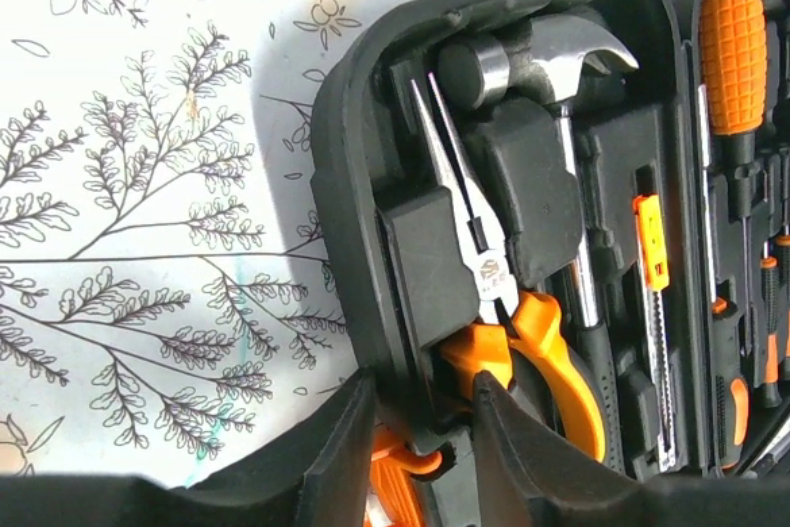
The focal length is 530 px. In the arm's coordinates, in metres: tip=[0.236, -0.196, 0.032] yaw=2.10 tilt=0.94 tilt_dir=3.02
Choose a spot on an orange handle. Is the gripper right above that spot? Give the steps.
Orange handle: at (733, 37)
Where the gripper would land: (422, 379)
Error right in the image ~ 0.163 m
Error up in the image ~ 0.121 m
Image right, in the arm's axes = (cos(yaw), sin(yaw)) = (cos(2.10), sin(2.10)) = (-0.505, 0.863)
Image up, in the arm's axes = (-sin(yaw), cos(yaw)) = (-0.863, -0.505)
Move = error right * image right + error up * image up = 0.163 * (-0.505, 0.863) + 0.121 * (-0.863, -0.505) = (-0.187, 0.080) m
Goal = tip + move = (0.236, -0.196) + (-0.187, 0.080) = (0.049, -0.116) m
Distance to move = sqrt((-0.187)**2 + 0.080**2) = 0.203 m
Lined up (within 0.02 m)? 0.203 >= 0.02, so no
